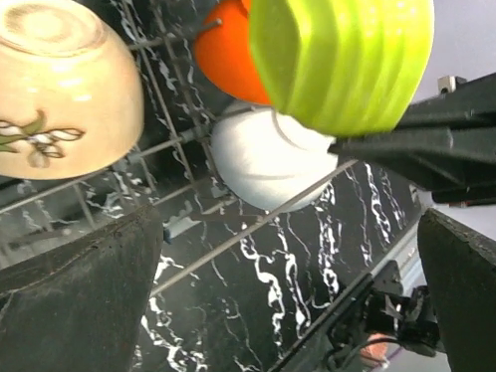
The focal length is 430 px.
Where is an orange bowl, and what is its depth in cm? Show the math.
Pixel: (222, 47)
Edges: (218, 3), (234, 96)
Span in the image = √((234 - 218)² + (96 - 3)²) = 94 px
Real span ≈ 7.4 cm
Distance = focal length · real span / span in the image = 430 · 7.4 / 94 = 33.9 cm
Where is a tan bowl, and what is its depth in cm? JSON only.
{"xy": [34, 111], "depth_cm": 21.2}
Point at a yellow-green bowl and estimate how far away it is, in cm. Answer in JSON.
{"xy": [342, 9], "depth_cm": 16.6}
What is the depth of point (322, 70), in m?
0.178
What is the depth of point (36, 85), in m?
0.211
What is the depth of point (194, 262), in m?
0.443
